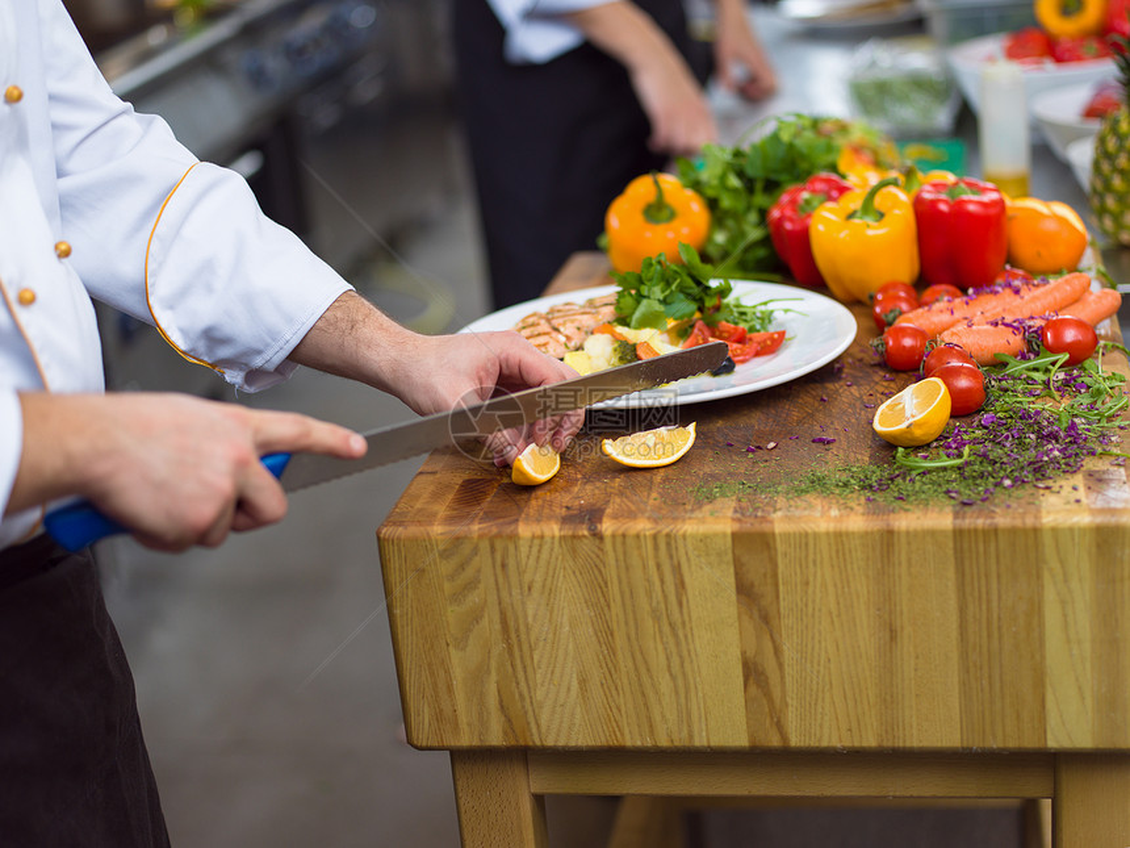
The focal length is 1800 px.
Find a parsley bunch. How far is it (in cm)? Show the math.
Location: (765, 180)
Endpoints: (704, 246), (859, 122)
Size in pixels = sqrt((859 - 704)**2 + (246 - 122)**2) = 198 px
Real size ~ 18.1 cm
Depth = focal length * real size / size in pixels = 1800 * 18.1 / 198 = 164.5 cm
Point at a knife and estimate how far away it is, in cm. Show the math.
Location: (432, 431)
Endpoints: (49, 531), (727, 353)
Size in pixels = sqrt((727 - 49)**2 + (531 - 353)**2) = 701 px
Real size ~ 44.4 cm
Depth = focal length * real size / size in pixels = 1800 * 44.4 / 701 = 114.0 cm
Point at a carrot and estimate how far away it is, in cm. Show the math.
Location: (965, 308)
Endpoints: (895, 322), (1041, 287)
Size in pixels = sqrt((1041 - 895)**2 + (322 - 287)**2) = 150 px
Real size ~ 11.2 cm
Depth = focal length * real size / size in pixels = 1800 * 11.2 / 150 = 134.4 cm
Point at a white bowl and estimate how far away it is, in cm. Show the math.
Location: (1033, 74)
Endpoints: (949, 63), (1113, 75)
Size in pixels = sqrt((1113 - 949)**2 + (75 - 63)**2) = 164 px
Real size ~ 18.5 cm
Depth = focal length * real size / size in pixels = 1800 * 18.5 / 164 = 203.0 cm
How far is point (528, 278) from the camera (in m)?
2.185
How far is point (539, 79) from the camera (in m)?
2.080
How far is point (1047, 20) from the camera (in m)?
2.099
